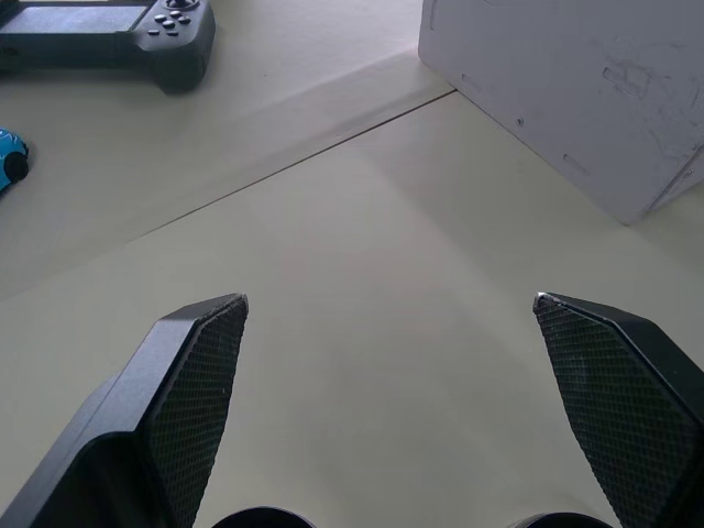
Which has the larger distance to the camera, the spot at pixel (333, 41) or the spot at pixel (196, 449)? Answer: The spot at pixel (333, 41)
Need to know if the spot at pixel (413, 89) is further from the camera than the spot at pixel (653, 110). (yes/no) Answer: Yes
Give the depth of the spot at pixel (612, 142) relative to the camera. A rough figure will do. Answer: 9 inches
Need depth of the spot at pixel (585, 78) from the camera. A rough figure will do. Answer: 8 inches
